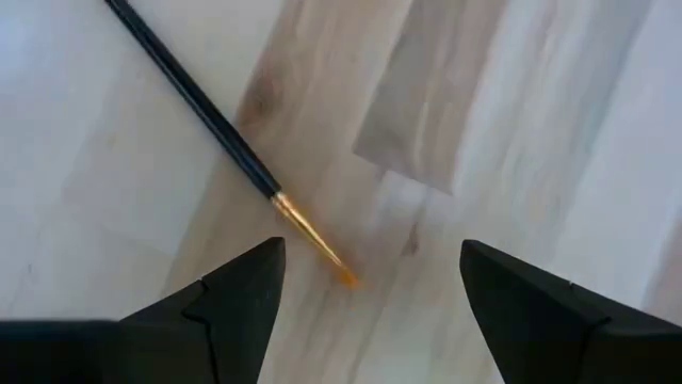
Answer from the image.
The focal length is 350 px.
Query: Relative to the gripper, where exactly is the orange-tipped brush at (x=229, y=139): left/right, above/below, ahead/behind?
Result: left: 5.1 cm / up: 3.1 cm / forward: 2.7 cm
